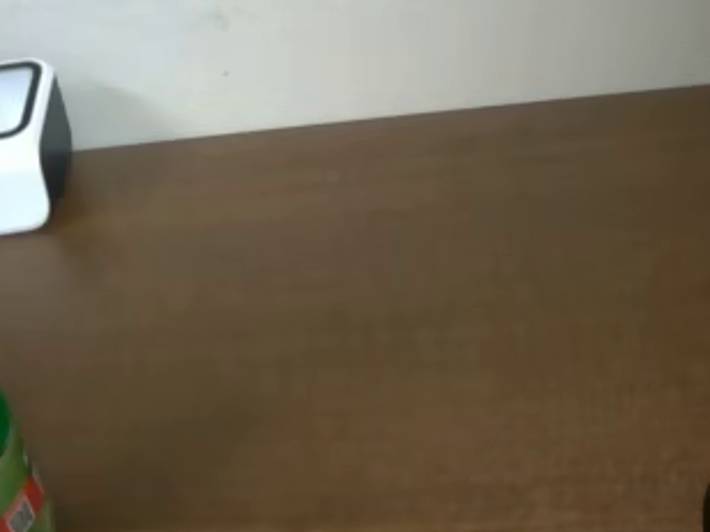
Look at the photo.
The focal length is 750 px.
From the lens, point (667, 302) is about 39.5 centimetres away.
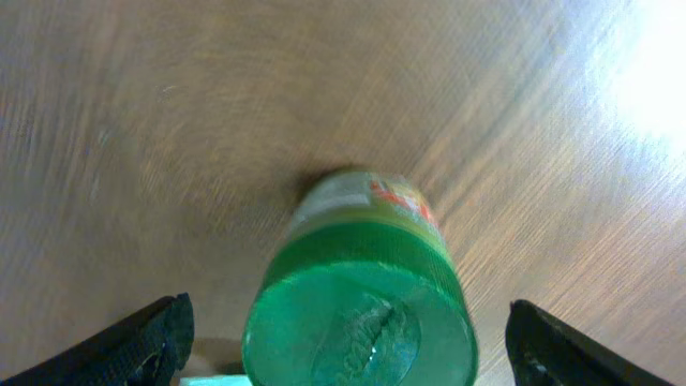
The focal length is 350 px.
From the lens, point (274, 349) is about 9.7 centimetres away.
